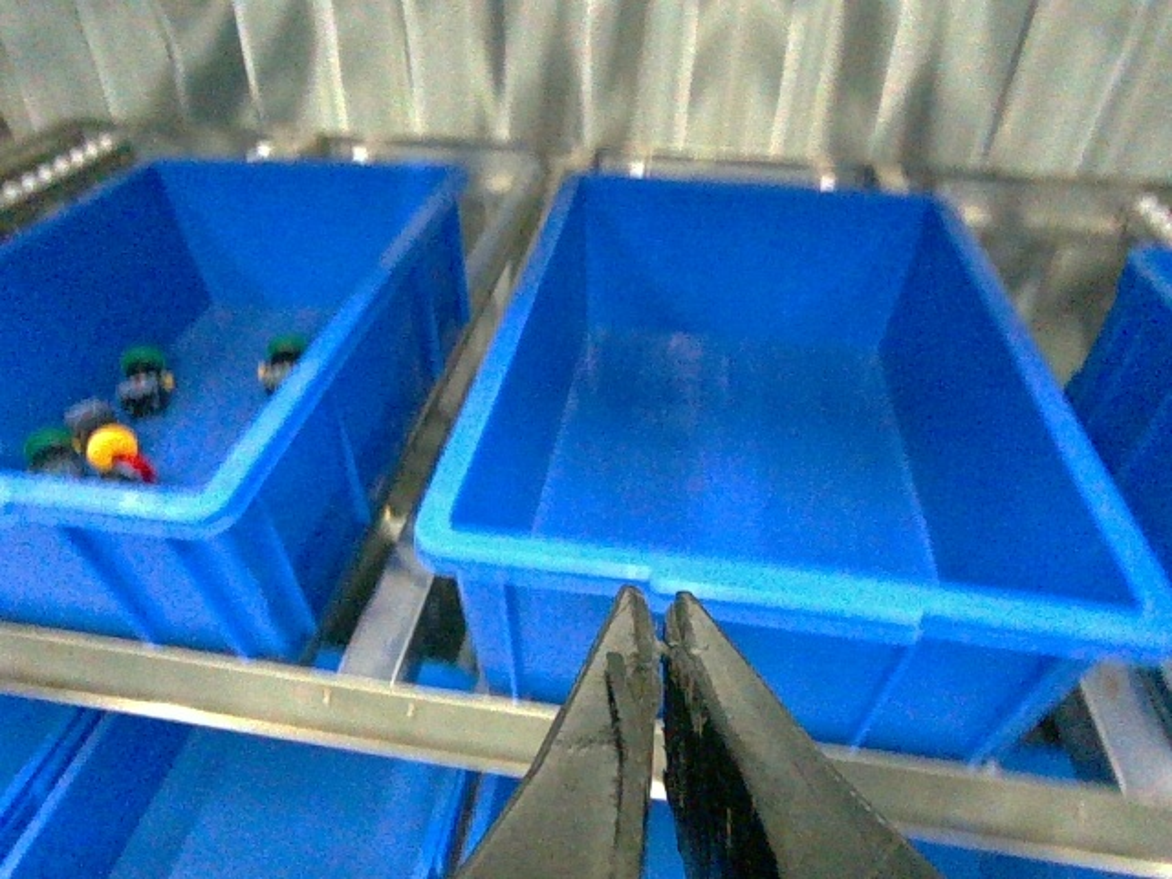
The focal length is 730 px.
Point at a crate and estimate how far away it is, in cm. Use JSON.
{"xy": [771, 401], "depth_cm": 73.8}
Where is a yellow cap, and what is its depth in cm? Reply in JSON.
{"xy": [112, 440], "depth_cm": 63.4}
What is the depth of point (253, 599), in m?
0.446
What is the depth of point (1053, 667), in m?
0.370
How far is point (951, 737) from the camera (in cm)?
42.3
